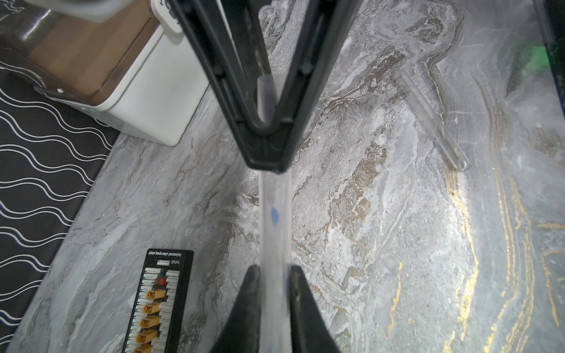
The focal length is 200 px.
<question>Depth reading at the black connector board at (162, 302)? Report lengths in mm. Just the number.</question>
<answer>252</answer>
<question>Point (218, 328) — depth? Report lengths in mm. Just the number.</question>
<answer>237</answer>
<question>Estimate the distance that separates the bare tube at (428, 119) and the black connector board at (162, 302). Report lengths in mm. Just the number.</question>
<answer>405</answer>
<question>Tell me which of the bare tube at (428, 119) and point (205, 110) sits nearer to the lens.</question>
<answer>bare tube at (428, 119)</answer>
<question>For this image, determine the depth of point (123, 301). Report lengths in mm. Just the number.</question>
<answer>287</answer>
